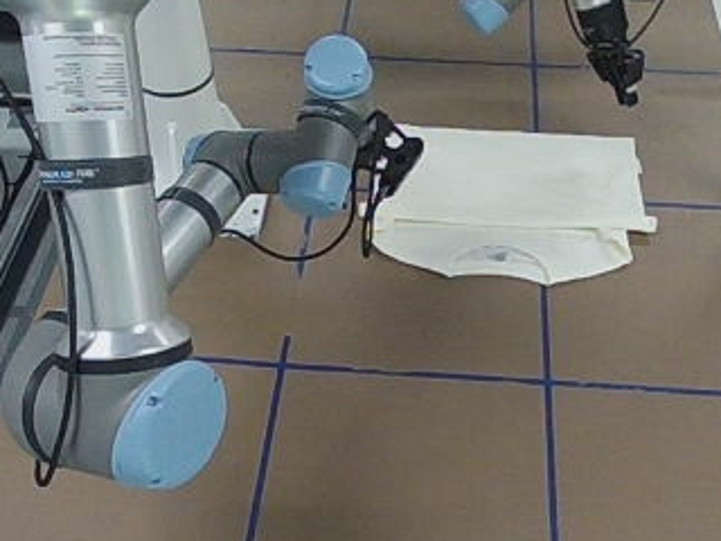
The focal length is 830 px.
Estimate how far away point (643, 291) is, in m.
1.35
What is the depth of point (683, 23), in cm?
178.9
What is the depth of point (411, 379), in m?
1.24
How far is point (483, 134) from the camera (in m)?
1.55
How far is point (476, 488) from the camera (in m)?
1.14
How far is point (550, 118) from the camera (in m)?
1.60
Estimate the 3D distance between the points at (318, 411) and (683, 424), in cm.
52.5
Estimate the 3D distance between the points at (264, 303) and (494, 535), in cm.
52.8
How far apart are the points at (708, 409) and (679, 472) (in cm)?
12.4
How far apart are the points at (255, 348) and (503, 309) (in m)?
0.39
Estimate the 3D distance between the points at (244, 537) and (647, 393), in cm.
61.7
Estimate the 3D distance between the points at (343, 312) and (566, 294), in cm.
35.9
